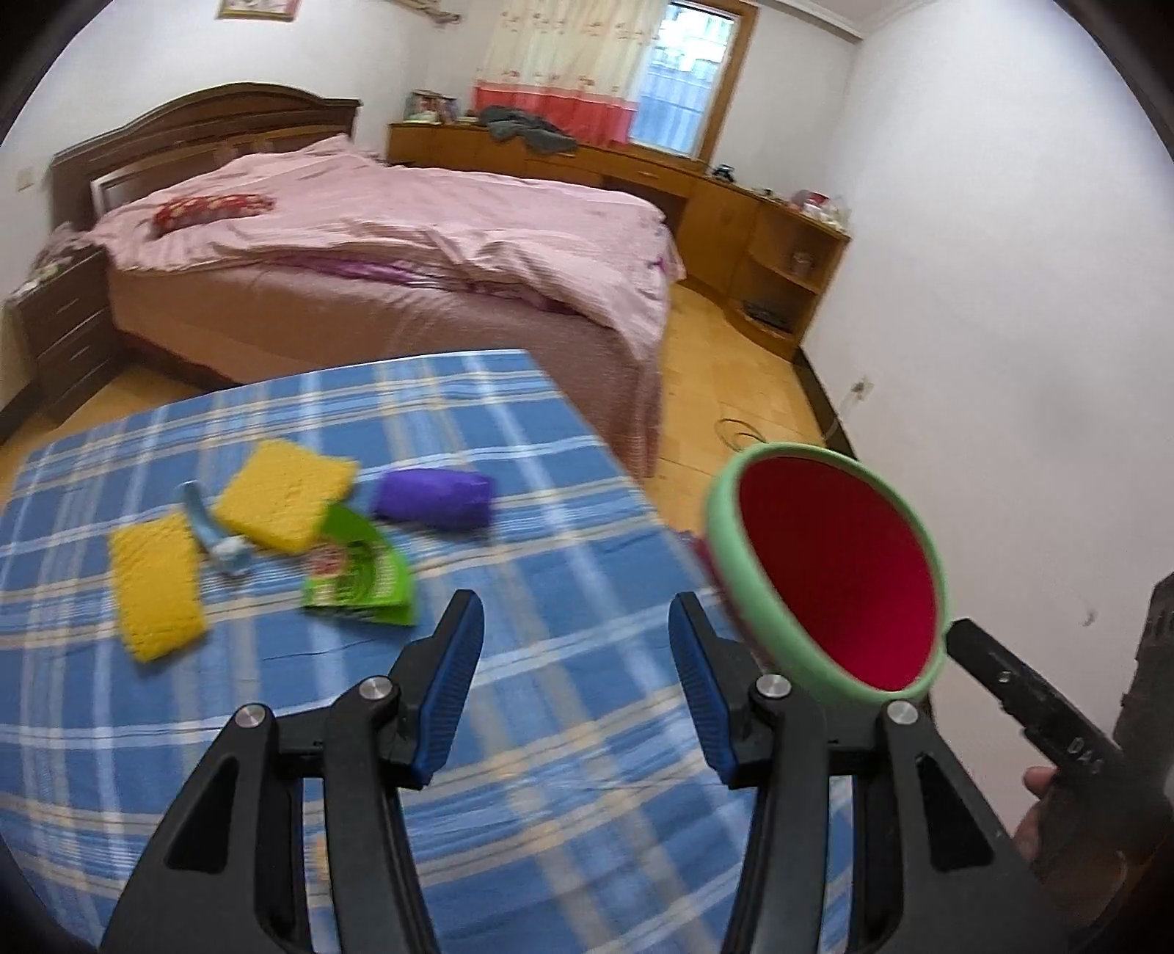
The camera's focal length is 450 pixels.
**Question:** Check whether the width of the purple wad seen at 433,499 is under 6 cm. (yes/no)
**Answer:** yes

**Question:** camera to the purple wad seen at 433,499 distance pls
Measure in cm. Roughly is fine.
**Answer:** 25 cm

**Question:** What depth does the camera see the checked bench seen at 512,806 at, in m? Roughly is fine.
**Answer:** 0.16 m

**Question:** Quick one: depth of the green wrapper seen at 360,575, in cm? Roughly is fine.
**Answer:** 21 cm

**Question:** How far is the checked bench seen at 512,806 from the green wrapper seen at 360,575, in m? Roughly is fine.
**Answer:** 0.14 m

